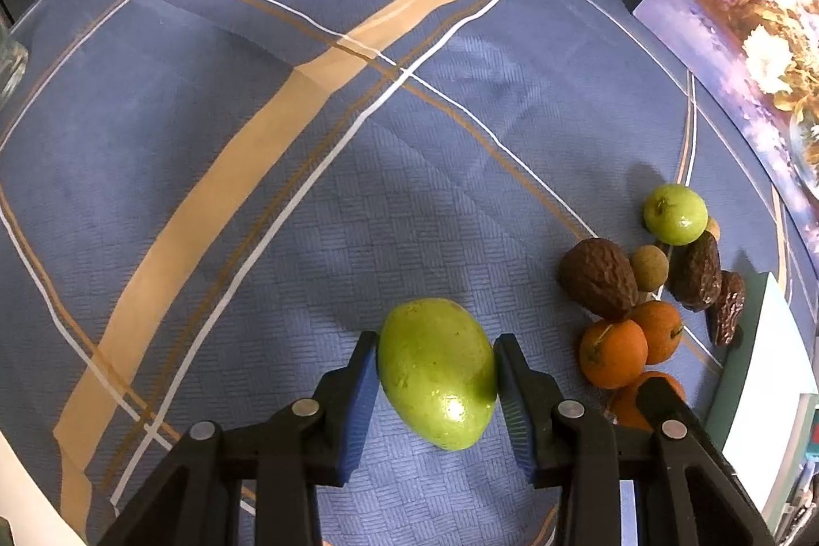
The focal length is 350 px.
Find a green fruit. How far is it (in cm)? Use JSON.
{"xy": [435, 361], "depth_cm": 9.7}
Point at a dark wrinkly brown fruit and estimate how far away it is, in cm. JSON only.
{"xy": [595, 273], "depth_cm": 14.7}
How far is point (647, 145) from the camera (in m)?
0.217
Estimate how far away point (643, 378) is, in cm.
14.7
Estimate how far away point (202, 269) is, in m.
0.126
